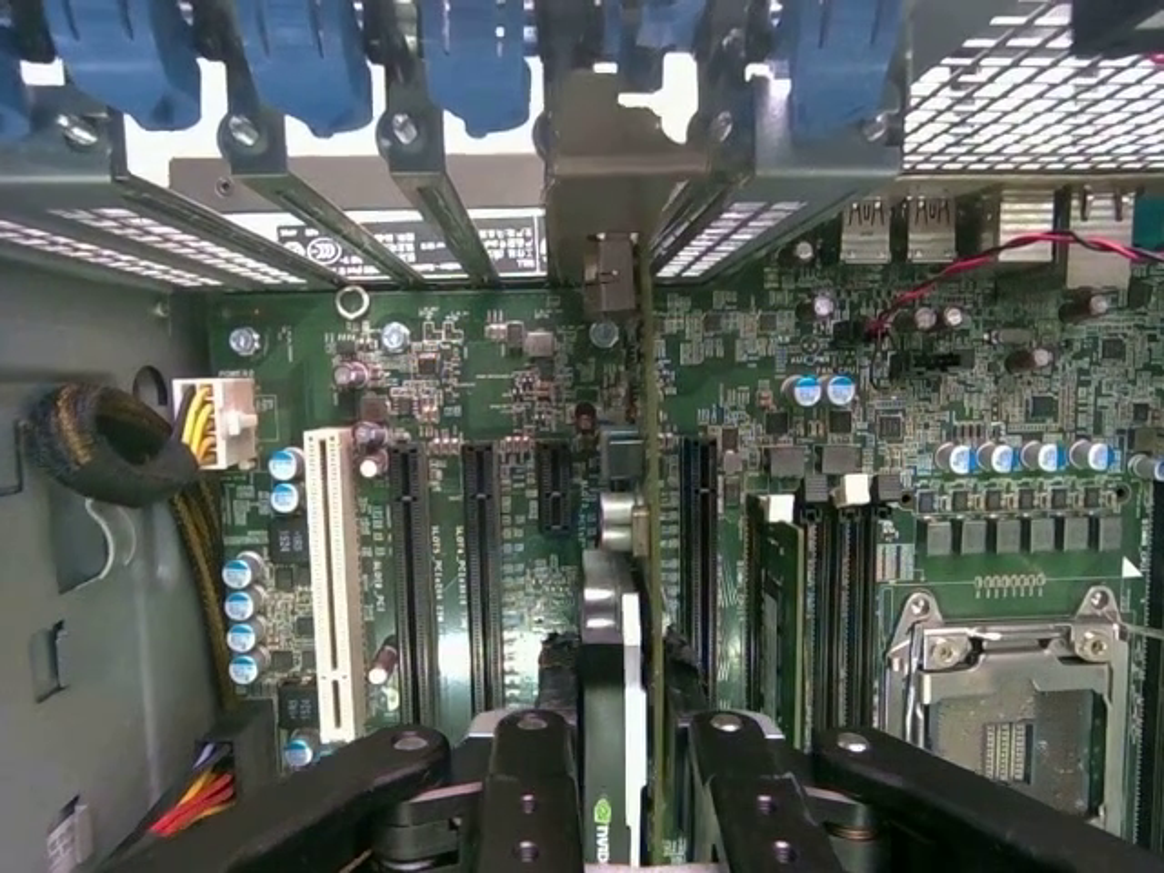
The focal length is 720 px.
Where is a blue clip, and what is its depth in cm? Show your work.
Position in the image: (473, 64)
Edges: (428, 71), (526, 62)
Size in pixels = √((526 - 428)² + (71 - 62)²) = 98 px
Real size ≈ 1.1 cm
Distance = focal length × real size / size in pixels = 720 × 1.1 / 98 = 8.1 cm
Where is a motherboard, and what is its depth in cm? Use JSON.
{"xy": [510, 455], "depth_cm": 20.5}
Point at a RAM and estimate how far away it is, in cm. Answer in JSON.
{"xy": [779, 602], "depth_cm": 18.8}
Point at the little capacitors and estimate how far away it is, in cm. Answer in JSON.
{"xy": [244, 610], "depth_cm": 19.7}
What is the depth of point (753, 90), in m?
0.093
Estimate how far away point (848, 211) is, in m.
0.185
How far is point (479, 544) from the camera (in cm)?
20.6
